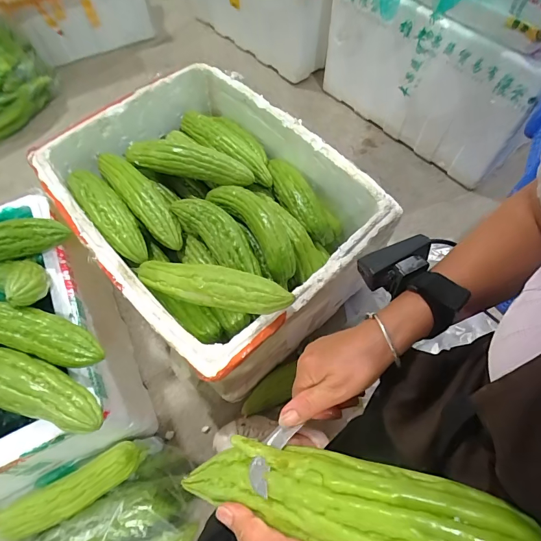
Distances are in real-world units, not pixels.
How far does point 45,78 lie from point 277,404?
1.304 metres

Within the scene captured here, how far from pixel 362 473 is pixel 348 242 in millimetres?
405

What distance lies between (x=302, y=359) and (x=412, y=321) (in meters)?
0.104

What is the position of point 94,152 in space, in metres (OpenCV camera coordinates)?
(-0.402, -0.269, 0.839)

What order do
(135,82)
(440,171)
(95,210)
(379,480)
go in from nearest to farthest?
1. (379,480)
2. (95,210)
3. (440,171)
4. (135,82)

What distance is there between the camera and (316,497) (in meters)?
0.260

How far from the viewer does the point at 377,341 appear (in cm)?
32.0

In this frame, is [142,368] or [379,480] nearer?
[379,480]

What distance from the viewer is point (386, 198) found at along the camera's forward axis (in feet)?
2.199

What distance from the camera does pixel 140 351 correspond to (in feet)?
2.788

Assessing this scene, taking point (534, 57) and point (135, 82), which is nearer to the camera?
point (534, 57)

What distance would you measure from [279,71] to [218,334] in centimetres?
125.7

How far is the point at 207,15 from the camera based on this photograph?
5.586ft

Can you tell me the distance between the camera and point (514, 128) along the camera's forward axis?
0.886 m

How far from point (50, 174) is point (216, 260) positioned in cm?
36.3

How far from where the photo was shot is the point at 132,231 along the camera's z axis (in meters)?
0.681

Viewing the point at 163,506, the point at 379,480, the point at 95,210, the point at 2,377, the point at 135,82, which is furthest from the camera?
the point at 135,82

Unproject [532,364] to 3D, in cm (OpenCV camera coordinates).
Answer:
(13.4, 4.8, 18.7)

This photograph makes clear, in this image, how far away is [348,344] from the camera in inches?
12.89

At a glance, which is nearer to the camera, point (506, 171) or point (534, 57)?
point (534, 57)

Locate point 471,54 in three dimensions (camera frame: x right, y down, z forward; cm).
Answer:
(47.9, -51.6, 87.7)

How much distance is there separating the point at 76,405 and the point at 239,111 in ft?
2.387

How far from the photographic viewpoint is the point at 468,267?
13.30 inches
